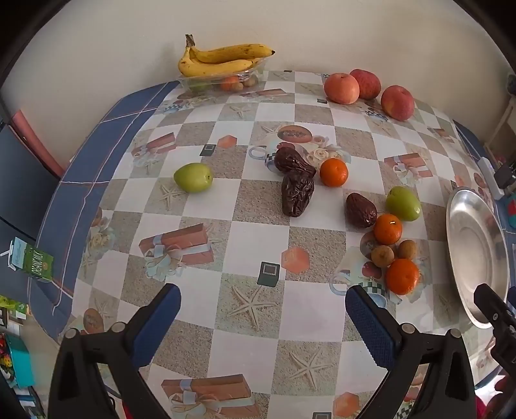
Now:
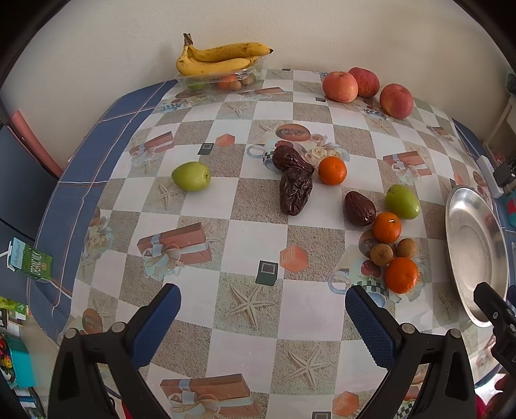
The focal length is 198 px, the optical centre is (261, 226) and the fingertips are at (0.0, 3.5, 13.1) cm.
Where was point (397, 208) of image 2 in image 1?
[398, 210]
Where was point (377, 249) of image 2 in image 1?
[378, 250]
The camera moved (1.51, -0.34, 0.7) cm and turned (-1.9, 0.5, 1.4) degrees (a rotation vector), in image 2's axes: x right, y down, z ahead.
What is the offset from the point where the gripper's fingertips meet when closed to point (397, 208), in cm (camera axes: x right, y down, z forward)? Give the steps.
Match in image 1: (398, 210)
Lens distortion: too large to triangulate
Depth ≈ 19.0 cm
Right of the camera ≈ 15.8 cm
Down from the camera ≈ -2.2 cm
Offset = (right, down, depth) − fingertips = (15.8, -2.2, 19.0) − (0.0, 3.5, 13.1) = (15.8, -5.7, 5.9) cm
Would the fingertips close on that exact spot? no
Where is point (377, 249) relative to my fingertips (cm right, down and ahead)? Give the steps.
Match in image 1: (378, 250)
Lens distortion: too large to triangulate
Depth ≈ 17.9 cm
Right of the camera ≈ 12.0 cm
Down from the camera ≈ 2.3 cm
Offset = (right, down, depth) − fingertips = (12.0, 2.3, 17.9) − (0.0, 3.5, 13.1) = (12.0, -1.2, 4.8) cm
Would the fingertips close on that exact spot? no
